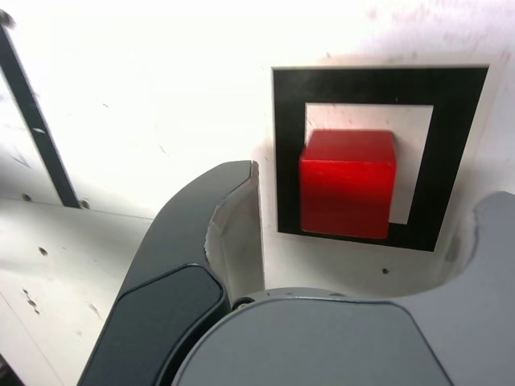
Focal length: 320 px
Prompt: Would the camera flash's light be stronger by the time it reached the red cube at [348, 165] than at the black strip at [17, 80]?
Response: yes

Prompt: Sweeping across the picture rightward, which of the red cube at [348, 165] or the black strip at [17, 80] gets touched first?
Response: the black strip

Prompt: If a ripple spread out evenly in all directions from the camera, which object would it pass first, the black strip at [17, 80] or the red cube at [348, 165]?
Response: the red cube

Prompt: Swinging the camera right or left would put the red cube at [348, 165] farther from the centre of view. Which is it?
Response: left

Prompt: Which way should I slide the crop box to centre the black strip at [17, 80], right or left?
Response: left

